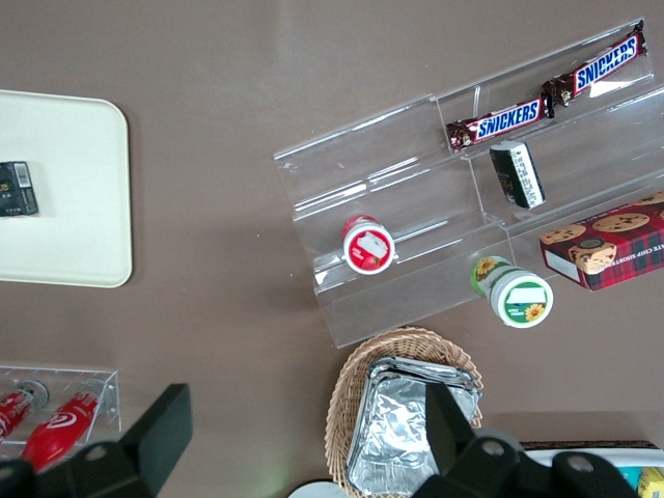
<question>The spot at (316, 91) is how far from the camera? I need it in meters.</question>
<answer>about 0.545 m</answer>
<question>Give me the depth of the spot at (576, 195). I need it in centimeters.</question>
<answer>about 57.5 cm</answer>
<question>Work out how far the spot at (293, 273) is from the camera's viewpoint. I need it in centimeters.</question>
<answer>about 60.6 cm</answer>
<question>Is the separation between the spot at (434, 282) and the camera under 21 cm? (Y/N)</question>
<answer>N</answer>
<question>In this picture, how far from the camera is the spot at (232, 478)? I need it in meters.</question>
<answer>about 0.684 m</answer>
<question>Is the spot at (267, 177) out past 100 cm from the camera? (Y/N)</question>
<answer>N</answer>
